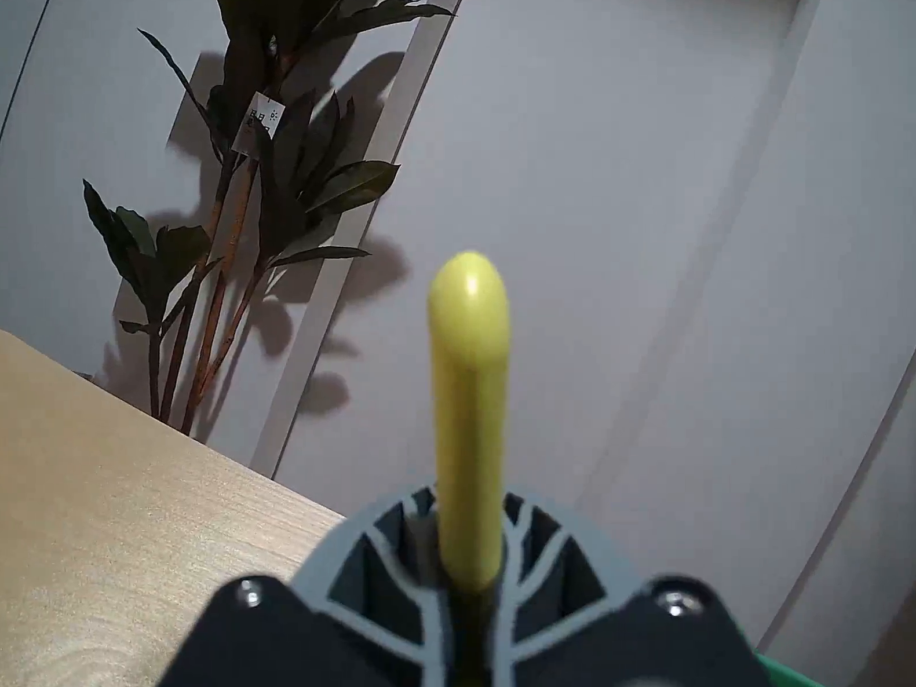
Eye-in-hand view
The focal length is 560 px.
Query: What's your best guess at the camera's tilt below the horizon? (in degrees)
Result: 10°.
